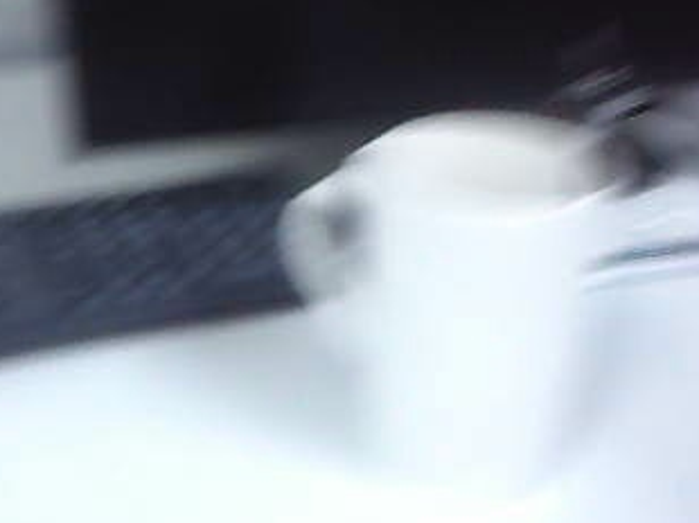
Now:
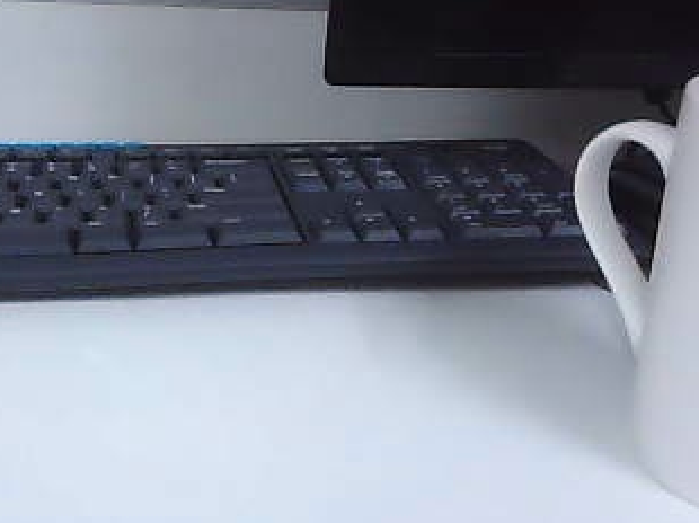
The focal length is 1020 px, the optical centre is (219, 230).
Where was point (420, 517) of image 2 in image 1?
out of view
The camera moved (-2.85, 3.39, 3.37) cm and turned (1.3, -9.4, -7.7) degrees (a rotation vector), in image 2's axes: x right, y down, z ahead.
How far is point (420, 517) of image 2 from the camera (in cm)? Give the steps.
In image 1: out of view, so can't triangulate
Depth ≈ 30.7 cm
